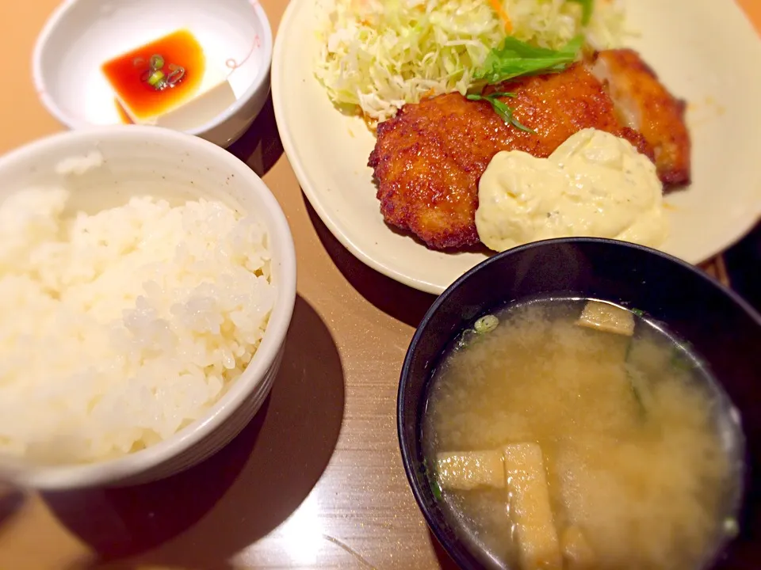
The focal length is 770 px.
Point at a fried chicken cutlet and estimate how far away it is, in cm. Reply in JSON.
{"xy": [471, 138], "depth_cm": 33.7}
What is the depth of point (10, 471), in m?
0.218
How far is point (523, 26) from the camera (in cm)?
37.5
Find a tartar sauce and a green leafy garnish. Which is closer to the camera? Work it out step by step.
Tartar sauce: pixel (572, 194), depth ≈ 31.2 cm
Green leafy garnish: pixel (525, 59), depth ≈ 35.9 cm
Depths: 31.2 < 35.9
Closer to the camera: tartar sauce
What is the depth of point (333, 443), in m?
0.291
